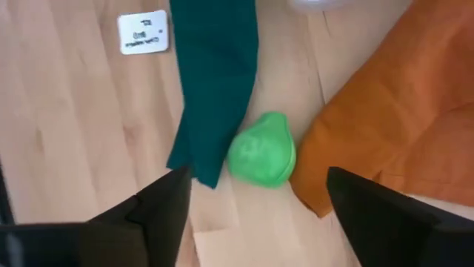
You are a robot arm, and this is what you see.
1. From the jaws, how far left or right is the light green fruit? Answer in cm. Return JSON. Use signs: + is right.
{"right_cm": 0.8}
